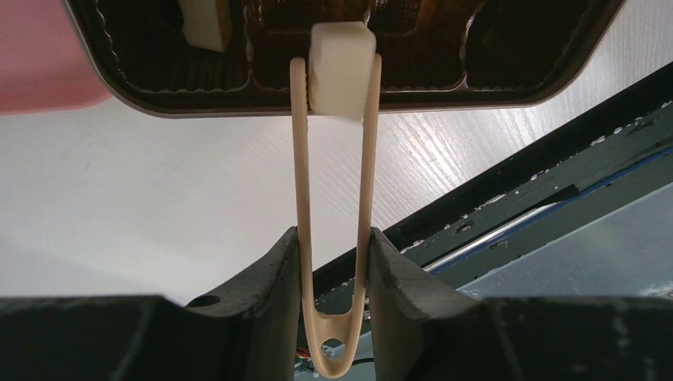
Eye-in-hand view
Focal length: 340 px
Q: Is the pink tray seen at (50, 81) left or right of the gripper, and by how much?
A: Left: 12.9 centimeters
Q: Can you tell me the distance from the gripper's fingers to the cream-white cube seen at (342, 51)?
A: 7.9 centimeters
Q: Looking down the gripper's axis, how far ahead of the tips is the pink tray seen at (50, 81)?
A: 5.6 centimeters
